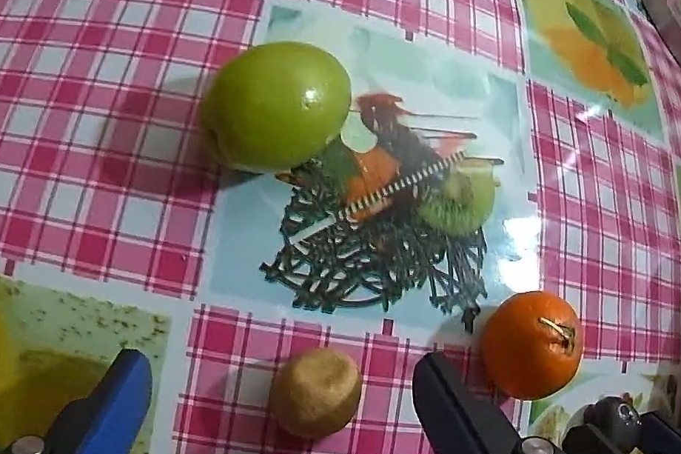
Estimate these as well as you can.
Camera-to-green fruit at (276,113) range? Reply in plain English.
Approximately 120 millimetres.

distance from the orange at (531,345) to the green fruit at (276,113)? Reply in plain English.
About 102 millimetres.

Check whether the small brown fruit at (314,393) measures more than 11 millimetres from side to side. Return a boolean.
true

